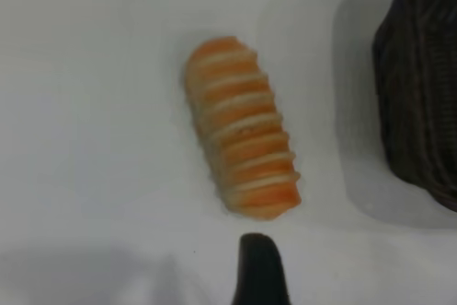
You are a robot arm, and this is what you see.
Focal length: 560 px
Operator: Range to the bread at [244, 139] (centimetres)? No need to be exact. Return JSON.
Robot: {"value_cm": 41}
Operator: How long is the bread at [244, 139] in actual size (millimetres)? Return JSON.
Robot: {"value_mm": 144}
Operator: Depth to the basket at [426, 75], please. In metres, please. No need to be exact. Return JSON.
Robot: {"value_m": 0.38}
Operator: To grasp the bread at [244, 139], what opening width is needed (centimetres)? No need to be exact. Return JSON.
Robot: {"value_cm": 7}
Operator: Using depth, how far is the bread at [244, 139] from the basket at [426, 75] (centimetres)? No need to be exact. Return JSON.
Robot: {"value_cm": 13}
